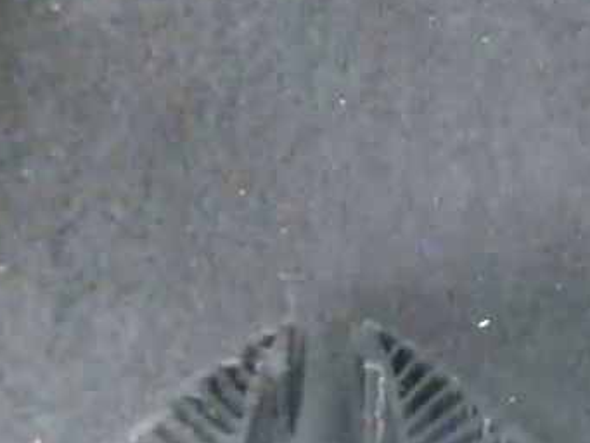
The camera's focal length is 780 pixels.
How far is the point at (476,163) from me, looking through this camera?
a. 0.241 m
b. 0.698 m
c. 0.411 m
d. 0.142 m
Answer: d.
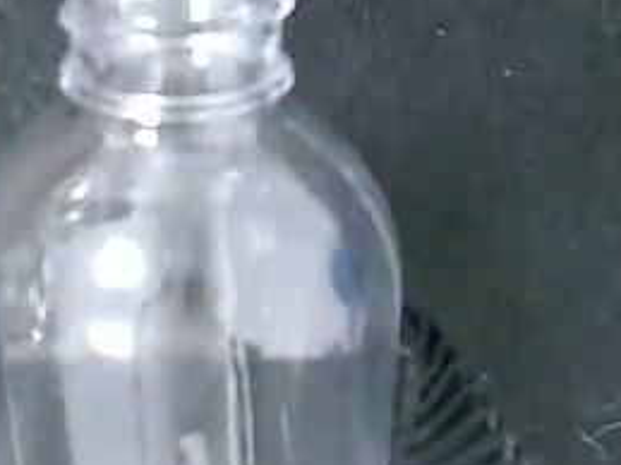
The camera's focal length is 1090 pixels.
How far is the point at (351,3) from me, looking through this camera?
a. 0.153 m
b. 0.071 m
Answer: a.
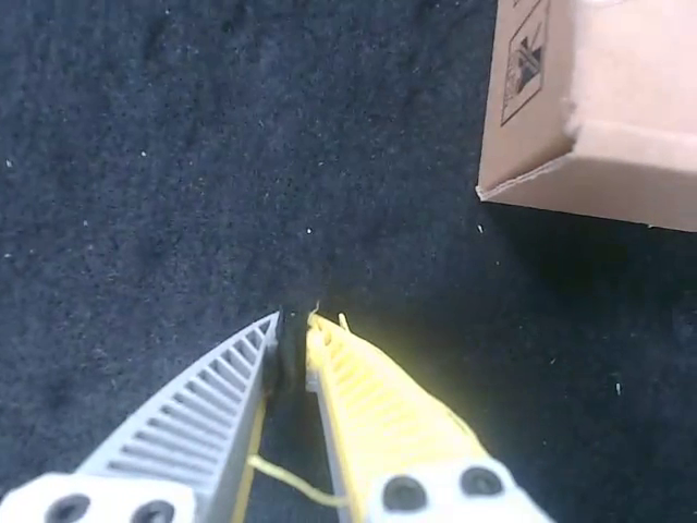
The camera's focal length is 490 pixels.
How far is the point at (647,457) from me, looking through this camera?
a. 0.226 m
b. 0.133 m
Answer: b.
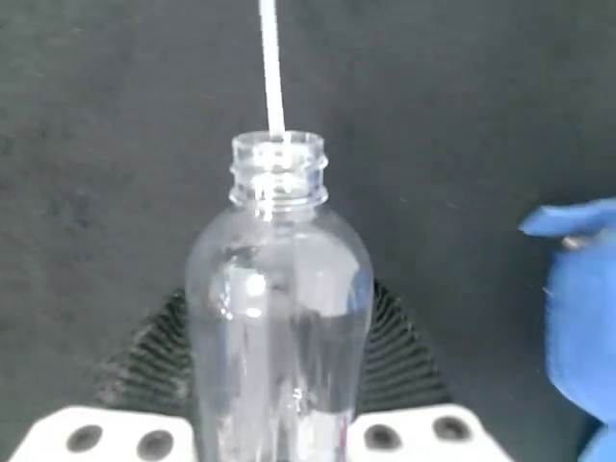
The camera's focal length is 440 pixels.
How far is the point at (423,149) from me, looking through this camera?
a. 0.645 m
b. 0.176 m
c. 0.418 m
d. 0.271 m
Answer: b.
